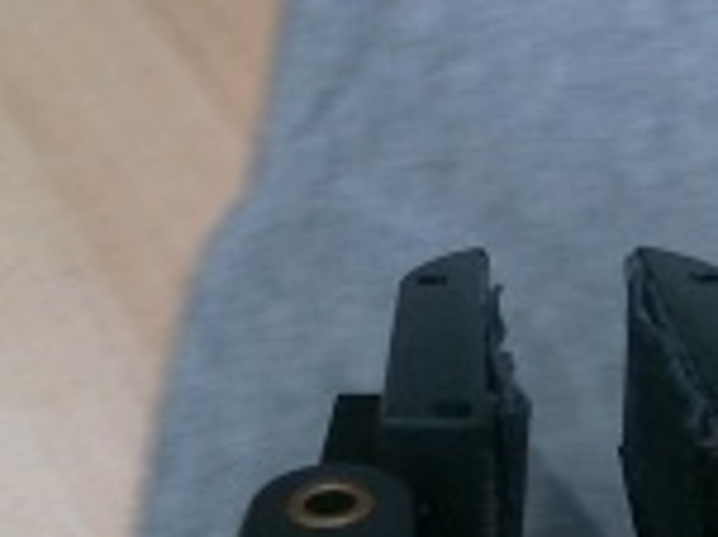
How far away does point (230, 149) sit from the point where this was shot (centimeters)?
15.7
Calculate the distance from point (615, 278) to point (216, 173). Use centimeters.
6.1
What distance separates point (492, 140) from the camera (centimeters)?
14.9
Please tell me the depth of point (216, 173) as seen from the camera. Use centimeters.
15.6
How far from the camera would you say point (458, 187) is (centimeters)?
14.6
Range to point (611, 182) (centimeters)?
14.3
